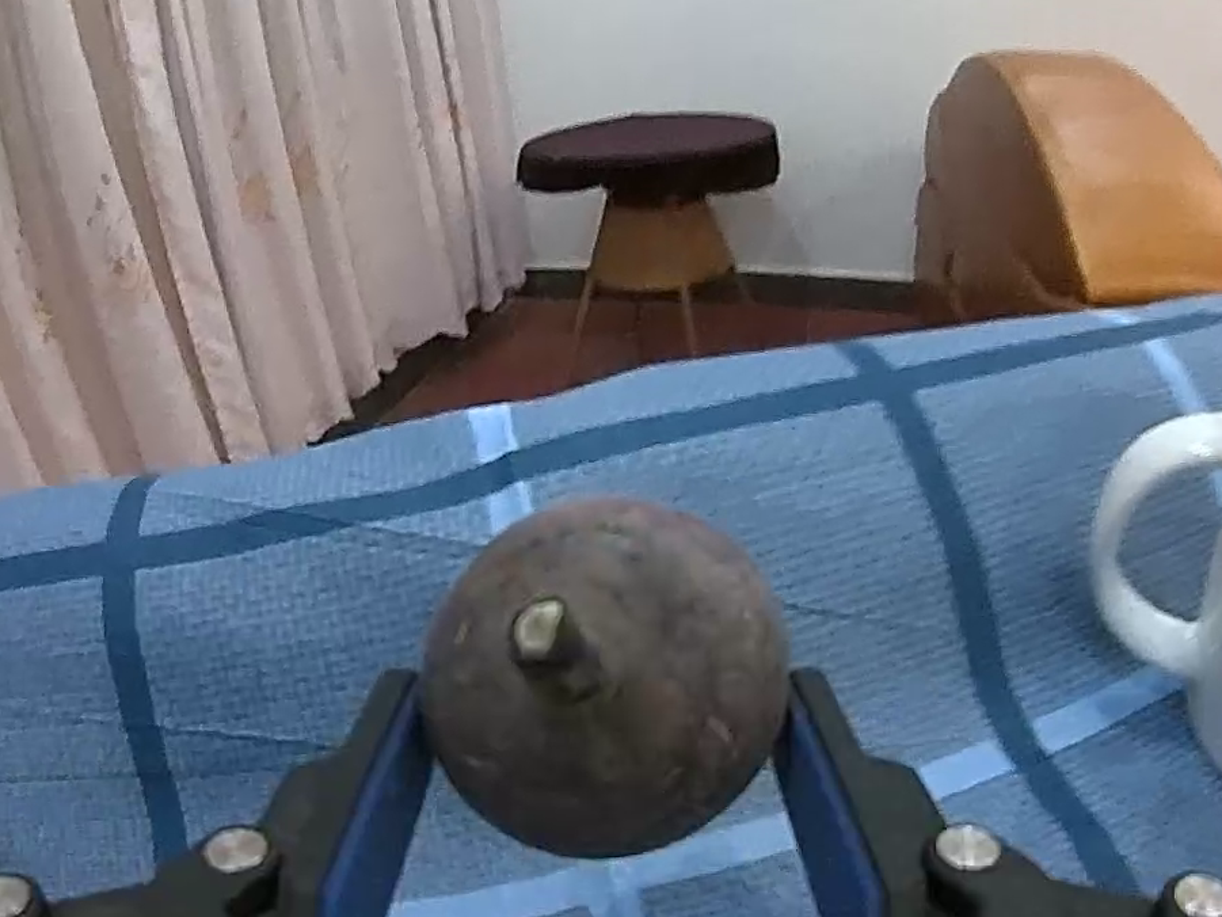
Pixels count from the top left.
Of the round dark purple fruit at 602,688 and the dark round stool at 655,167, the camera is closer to the round dark purple fruit.
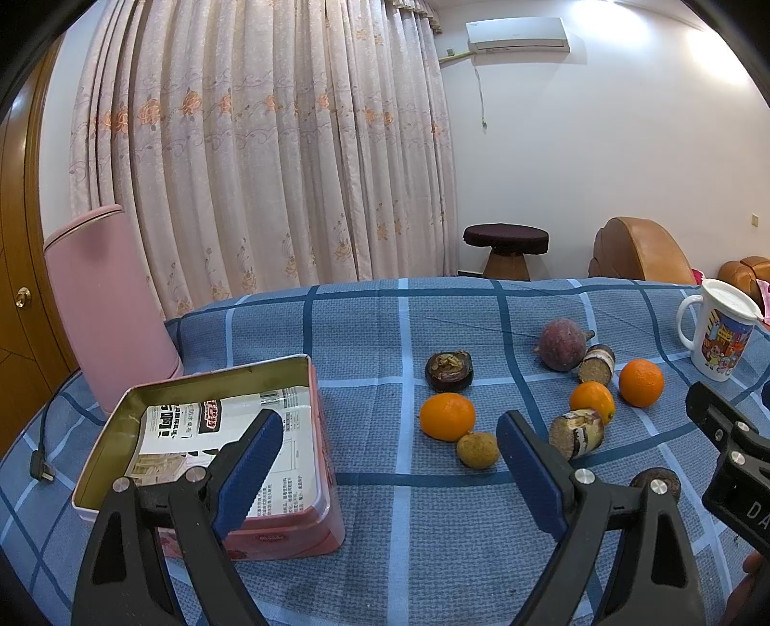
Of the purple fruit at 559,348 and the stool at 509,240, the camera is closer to the purple fruit.
